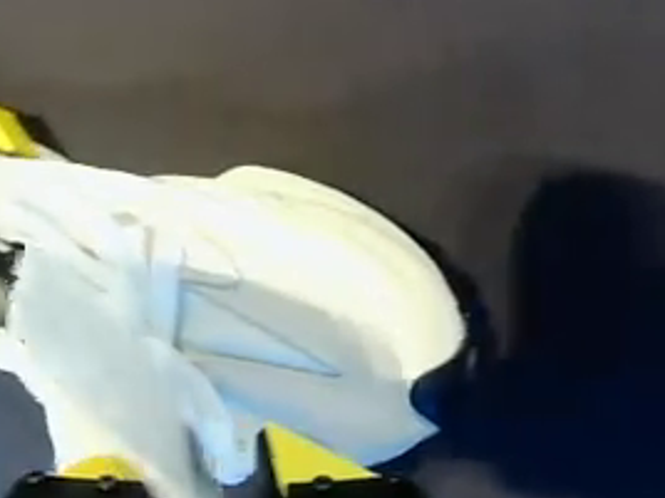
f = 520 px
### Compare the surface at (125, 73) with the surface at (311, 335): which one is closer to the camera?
The surface at (311, 335).

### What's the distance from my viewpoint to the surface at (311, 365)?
About 5.5 inches.

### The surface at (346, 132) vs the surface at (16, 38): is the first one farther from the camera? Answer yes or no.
No.

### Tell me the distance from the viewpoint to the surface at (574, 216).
About 6.7 inches.

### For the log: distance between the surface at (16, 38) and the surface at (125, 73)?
About 4.4 inches.

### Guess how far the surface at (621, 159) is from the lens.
About 6.5 inches.

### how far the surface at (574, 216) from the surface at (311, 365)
About 4.2 inches.

